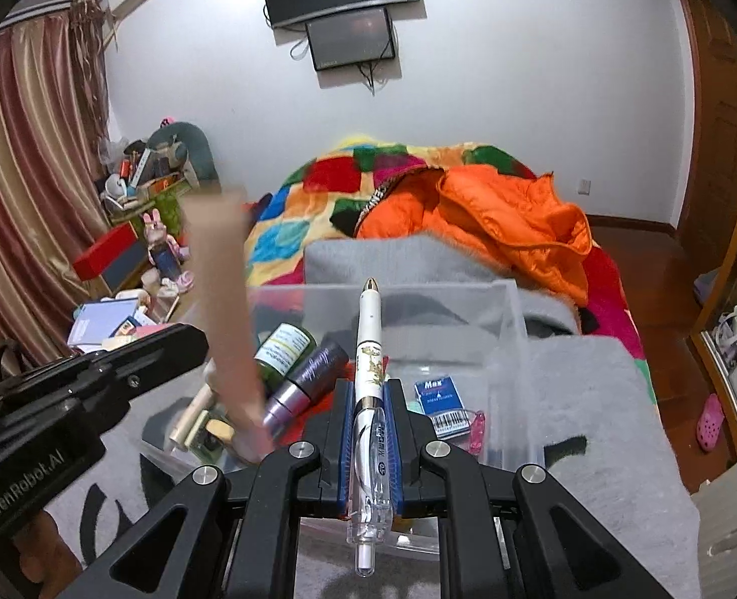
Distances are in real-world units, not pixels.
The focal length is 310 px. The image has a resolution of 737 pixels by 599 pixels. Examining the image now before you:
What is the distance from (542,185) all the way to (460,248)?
29.7cm

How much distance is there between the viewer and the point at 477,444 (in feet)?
0.54

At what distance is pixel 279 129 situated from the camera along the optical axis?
147.9 centimetres

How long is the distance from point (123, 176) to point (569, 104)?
2615mm

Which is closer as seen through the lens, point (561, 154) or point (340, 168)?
point (340, 168)

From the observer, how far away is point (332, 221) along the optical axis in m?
0.66

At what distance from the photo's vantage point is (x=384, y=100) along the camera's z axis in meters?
1.34

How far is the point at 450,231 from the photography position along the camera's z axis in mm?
415

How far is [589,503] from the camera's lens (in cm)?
11.7

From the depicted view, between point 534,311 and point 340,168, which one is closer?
point 534,311

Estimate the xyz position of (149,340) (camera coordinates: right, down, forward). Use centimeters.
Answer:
(-8.6, 1.5, 9.9)

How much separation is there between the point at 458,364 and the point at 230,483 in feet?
0.65

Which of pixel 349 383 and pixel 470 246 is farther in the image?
pixel 470 246

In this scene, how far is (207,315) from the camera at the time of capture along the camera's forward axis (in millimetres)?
123

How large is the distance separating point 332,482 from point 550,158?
185.5cm

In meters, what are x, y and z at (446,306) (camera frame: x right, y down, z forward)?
(0.053, 0.004, 0.207)

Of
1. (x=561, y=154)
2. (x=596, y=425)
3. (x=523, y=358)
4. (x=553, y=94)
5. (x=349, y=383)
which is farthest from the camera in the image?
(x=561, y=154)

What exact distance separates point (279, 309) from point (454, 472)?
0.21 meters

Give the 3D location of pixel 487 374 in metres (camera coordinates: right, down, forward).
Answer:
(0.090, 0.056, 0.218)

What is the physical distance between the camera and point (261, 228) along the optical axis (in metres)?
0.71

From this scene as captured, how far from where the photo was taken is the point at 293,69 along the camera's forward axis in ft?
4.10

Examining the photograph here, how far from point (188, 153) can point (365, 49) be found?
3.688ft

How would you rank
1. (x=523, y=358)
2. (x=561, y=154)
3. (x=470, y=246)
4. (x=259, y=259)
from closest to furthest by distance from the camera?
(x=523, y=358) < (x=470, y=246) < (x=259, y=259) < (x=561, y=154)
